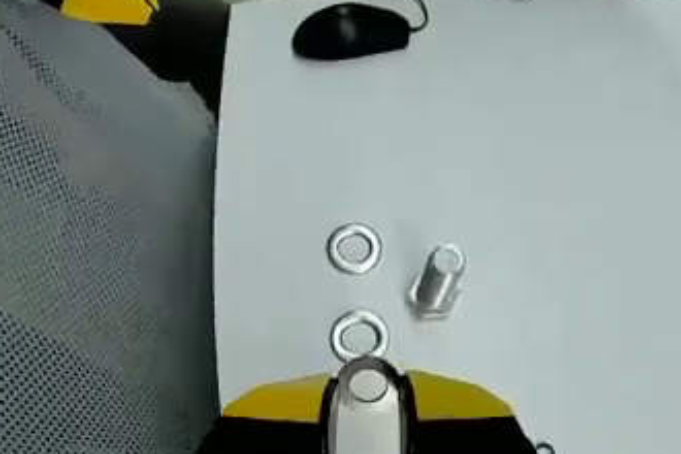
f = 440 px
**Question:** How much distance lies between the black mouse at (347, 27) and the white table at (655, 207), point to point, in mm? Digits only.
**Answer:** 315

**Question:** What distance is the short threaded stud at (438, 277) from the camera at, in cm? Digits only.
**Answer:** 21.5

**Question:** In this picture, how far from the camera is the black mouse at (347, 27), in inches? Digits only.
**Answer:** 15.1

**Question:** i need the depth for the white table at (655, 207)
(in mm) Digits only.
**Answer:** 302

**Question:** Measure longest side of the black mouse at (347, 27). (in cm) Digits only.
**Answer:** 10.6

